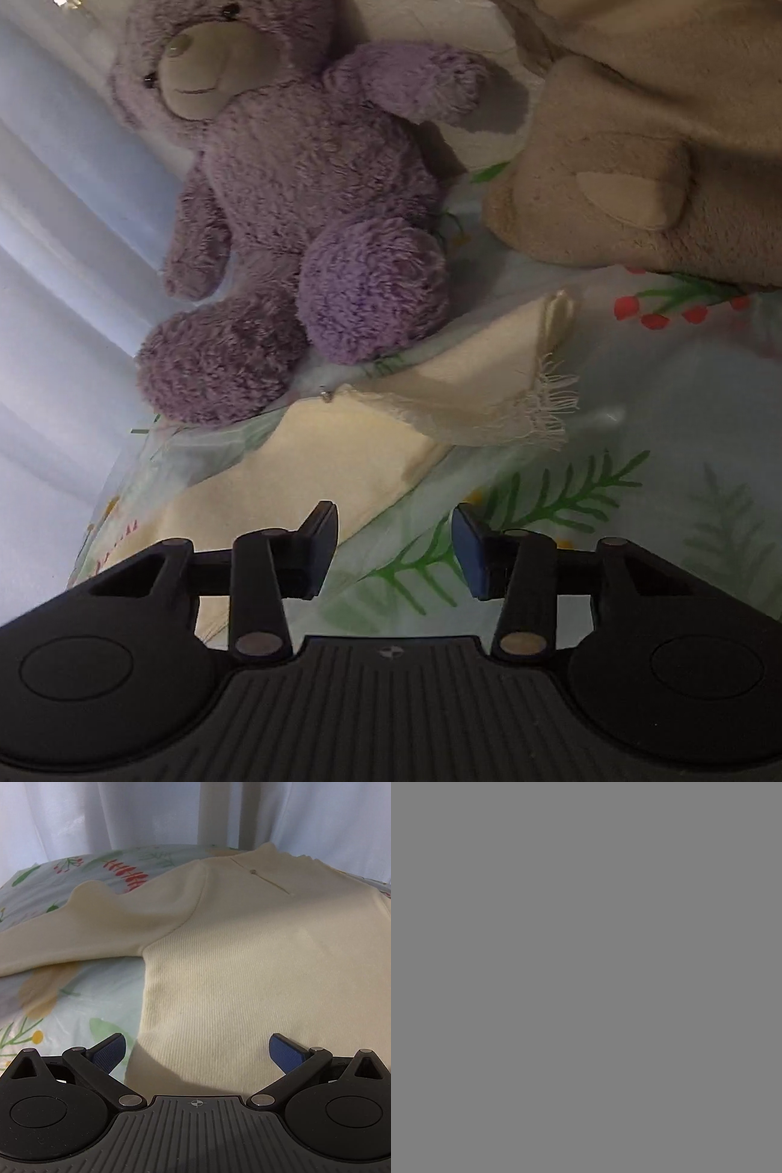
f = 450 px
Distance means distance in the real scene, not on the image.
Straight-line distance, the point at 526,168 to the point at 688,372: 0.123 m.
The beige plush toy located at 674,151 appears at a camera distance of 0.125 m.
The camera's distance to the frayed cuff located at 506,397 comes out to 0.167 m.
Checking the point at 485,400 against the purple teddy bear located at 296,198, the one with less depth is the point at 485,400.
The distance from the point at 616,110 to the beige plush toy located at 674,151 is 0.031 m.
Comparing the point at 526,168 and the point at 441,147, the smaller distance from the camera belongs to the point at 526,168.
